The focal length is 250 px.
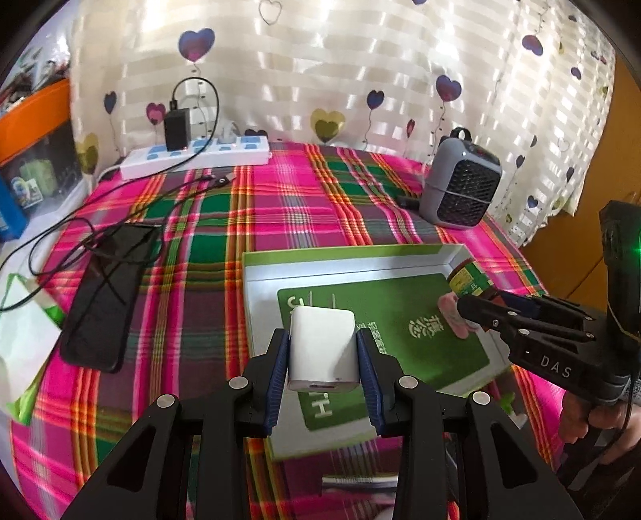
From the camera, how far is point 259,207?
277 mm

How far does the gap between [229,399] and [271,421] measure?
15 mm

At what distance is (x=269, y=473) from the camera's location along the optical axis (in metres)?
0.114

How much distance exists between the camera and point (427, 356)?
189 mm

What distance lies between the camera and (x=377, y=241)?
0.278 meters

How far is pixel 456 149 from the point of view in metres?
0.245

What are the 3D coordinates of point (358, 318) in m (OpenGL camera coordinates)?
(0.032, -0.039, -0.202)

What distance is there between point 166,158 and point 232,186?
13.2 centimetres

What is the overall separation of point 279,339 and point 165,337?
0.117 metres

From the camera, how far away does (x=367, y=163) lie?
437 millimetres

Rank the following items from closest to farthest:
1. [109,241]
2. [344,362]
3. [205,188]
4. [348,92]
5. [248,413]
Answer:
[248,413], [344,362], [109,241], [205,188], [348,92]

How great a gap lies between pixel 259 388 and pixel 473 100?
24.79 inches

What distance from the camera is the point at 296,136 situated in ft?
1.426

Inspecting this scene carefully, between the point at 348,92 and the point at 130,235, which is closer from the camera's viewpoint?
the point at 130,235

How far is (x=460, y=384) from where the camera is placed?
6.83 inches

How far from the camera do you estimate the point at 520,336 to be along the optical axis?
0.327 ft

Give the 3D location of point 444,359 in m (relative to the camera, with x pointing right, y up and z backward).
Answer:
(0.109, -0.077, -0.188)

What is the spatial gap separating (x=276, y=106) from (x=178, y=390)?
453mm

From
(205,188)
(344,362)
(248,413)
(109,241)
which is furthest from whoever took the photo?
(205,188)

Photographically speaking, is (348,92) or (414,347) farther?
(348,92)

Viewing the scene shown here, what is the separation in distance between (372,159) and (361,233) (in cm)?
25.9

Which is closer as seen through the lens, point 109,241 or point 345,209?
point 109,241

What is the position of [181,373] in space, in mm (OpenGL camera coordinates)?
(-98, -72, -145)
